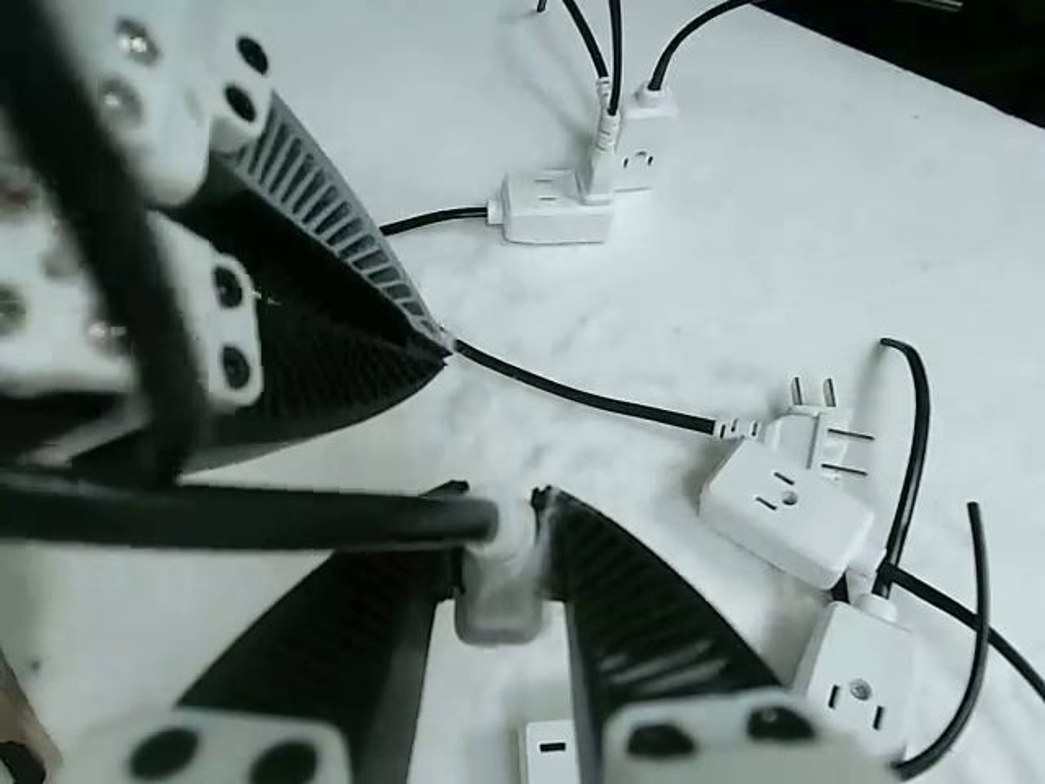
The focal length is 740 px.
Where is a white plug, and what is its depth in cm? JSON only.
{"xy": [493, 592], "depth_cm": 11.8}
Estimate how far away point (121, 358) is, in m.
0.074
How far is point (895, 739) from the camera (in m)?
0.201
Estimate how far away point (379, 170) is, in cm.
36.4
